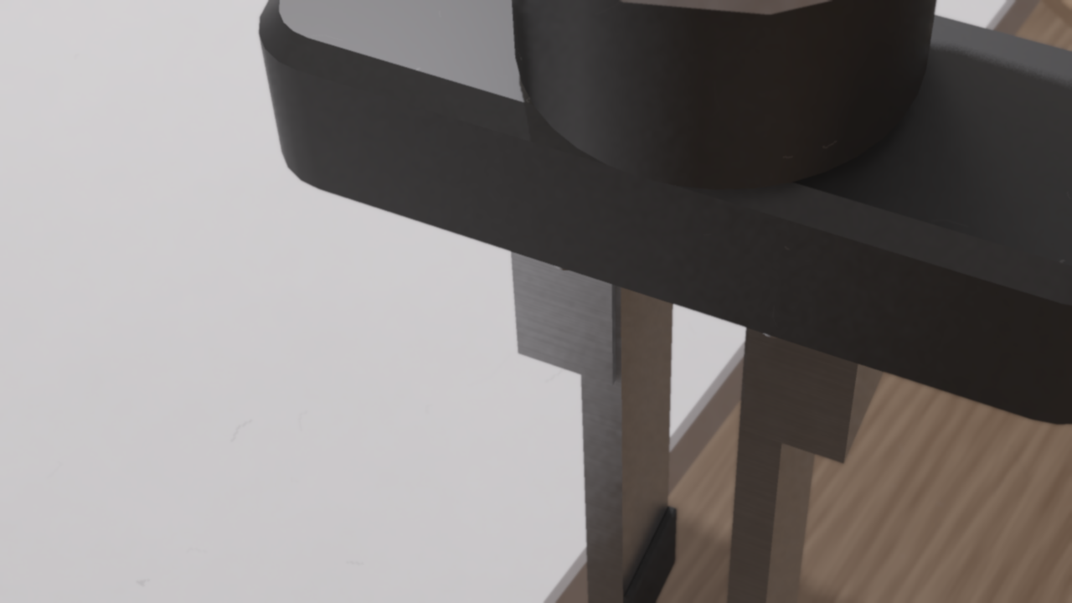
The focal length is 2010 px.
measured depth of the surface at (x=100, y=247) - 59.1 cm
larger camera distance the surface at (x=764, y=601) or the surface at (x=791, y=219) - the surface at (x=764, y=601)
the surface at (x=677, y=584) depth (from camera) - 150.0 cm
